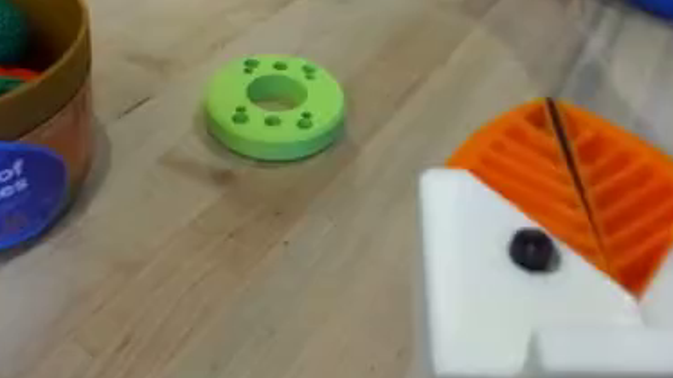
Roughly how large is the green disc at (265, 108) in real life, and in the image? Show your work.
True size ≈ 8.6 cm
Edges: (202, 108), (344, 108)
Size in pixels = 344 - 202 = 142 px
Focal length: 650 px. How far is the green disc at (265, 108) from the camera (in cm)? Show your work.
Distance from the camera = focal length * true size / size in pixels = 650 * 8.6 / 142 = 39.4 cm
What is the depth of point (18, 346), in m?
0.281
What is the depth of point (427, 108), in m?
0.457
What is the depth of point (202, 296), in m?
0.313
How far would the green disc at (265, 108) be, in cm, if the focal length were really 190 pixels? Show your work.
Distance from the camera = focal length * true size / size in pixels = 190 * 8.6 / 142 = 11.5 cm
